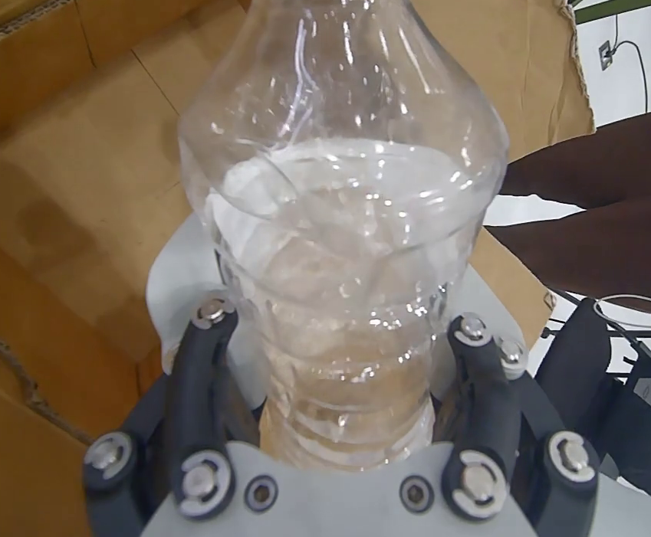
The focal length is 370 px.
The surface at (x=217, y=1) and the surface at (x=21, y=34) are 20.8 centimeters apart.
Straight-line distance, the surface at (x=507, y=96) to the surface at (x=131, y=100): 30.7 centimeters.
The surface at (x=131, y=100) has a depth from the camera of 30.3 centimeters.
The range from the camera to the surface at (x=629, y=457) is 135.9 centimeters.
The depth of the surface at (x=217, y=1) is 31.2 centimeters.
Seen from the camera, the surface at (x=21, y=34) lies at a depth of 15.8 centimeters.
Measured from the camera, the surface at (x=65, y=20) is 17.3 centimeters away.
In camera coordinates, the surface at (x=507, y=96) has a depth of 25.6 centimeters.
